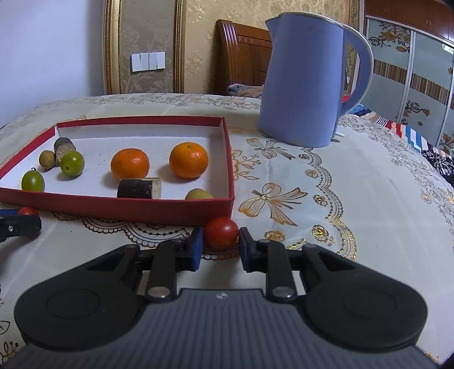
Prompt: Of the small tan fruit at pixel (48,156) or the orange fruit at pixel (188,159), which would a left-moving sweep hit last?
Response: the small tan fruit

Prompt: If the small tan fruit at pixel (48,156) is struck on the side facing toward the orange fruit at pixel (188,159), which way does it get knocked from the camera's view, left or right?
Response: left

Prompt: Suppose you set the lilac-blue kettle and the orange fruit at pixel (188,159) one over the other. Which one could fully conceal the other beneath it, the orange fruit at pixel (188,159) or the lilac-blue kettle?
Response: the lilac-blue kettle

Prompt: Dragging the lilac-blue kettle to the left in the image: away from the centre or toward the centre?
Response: toward the centre

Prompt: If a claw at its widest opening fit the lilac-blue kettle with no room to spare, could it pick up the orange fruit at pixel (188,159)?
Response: yes

